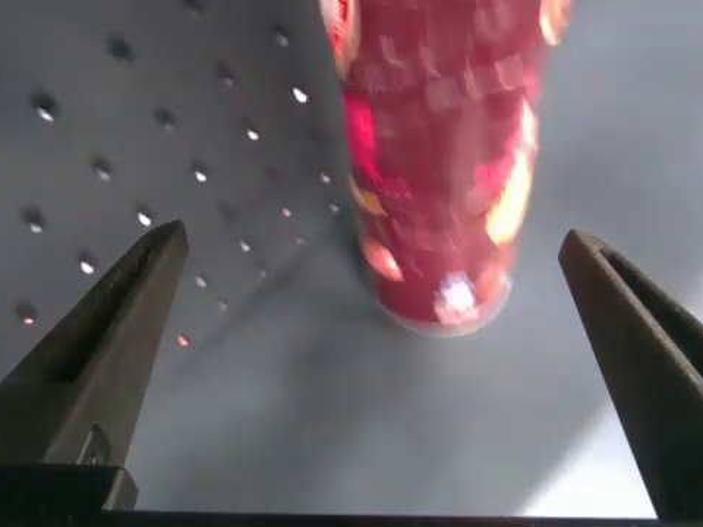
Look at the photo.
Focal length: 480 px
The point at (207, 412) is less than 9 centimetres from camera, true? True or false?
false
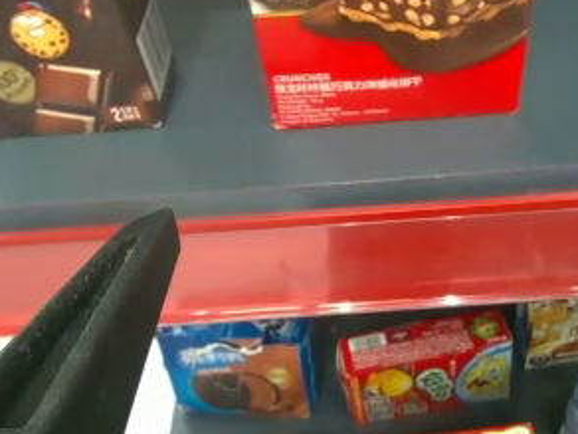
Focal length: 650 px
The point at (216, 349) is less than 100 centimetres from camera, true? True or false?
true
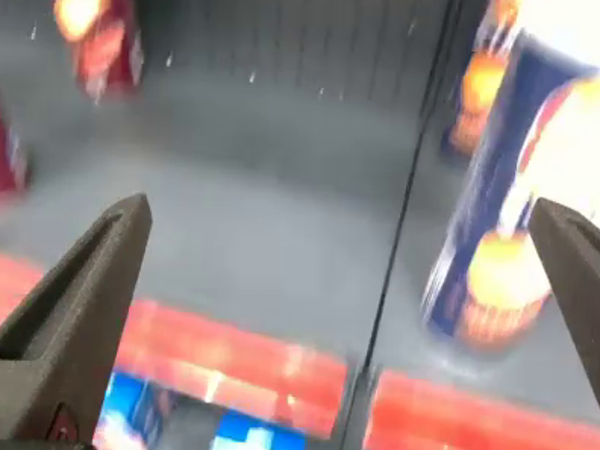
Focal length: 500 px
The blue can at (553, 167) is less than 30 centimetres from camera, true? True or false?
true
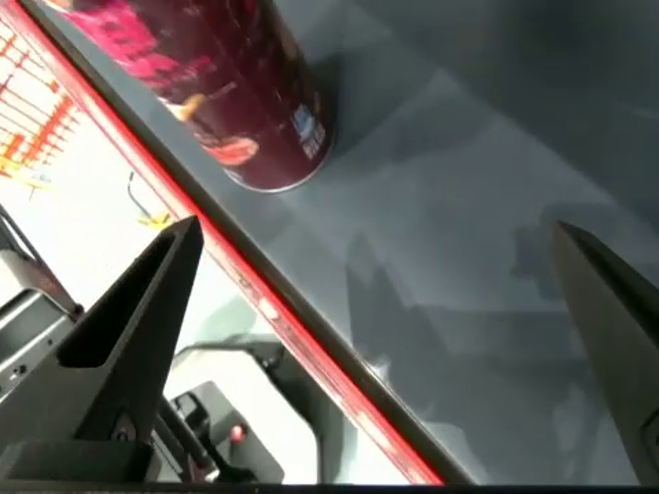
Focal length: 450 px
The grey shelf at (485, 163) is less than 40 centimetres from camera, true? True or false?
true
